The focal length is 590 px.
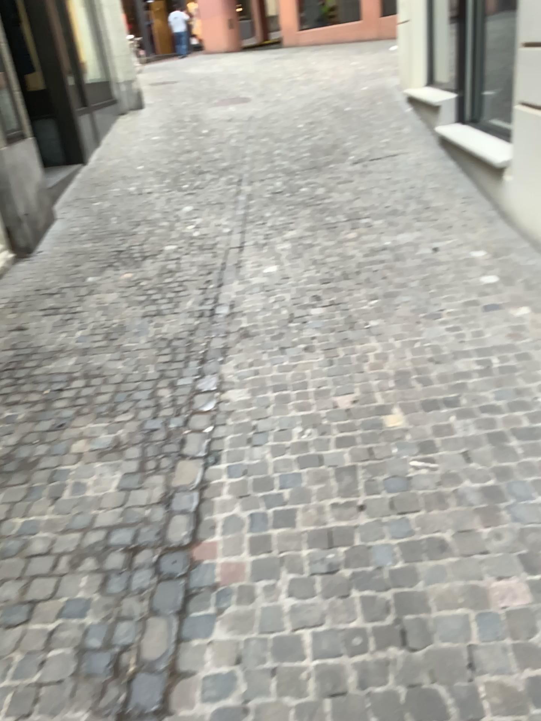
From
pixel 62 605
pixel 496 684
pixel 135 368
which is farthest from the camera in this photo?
pixel 135 368

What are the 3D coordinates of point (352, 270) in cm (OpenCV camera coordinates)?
(60, -60, 430)

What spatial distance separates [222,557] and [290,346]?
156 centimetres

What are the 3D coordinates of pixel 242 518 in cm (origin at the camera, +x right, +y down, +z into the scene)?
(-10, 62, 222)

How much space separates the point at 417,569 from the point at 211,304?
8.54 feet

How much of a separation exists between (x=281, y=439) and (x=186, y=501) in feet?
1.71

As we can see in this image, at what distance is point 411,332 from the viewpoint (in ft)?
10.9

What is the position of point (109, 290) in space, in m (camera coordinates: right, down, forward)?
(-1.24, -0.49, 4.61)

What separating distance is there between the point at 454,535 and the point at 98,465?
1.53 metres

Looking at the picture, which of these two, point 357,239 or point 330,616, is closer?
point 330,616

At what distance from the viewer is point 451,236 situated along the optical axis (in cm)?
473

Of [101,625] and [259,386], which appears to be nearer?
[101,625]

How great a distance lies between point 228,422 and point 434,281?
6.13ft

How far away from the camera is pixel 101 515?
2340 mm

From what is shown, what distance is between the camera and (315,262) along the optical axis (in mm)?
4562

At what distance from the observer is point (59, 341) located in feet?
12.8

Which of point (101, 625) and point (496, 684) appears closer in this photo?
point (496, 684)

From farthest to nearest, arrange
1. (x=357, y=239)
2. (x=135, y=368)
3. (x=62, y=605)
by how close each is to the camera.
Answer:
(x=357, y=239) > (x=135, y=368) > (x=62, y=605)

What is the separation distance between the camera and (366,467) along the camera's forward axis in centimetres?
237

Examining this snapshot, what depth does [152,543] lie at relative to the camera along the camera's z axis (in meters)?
2.17

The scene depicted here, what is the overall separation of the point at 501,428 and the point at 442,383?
440 mm

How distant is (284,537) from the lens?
2.10 metres

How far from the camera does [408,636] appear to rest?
1684mm
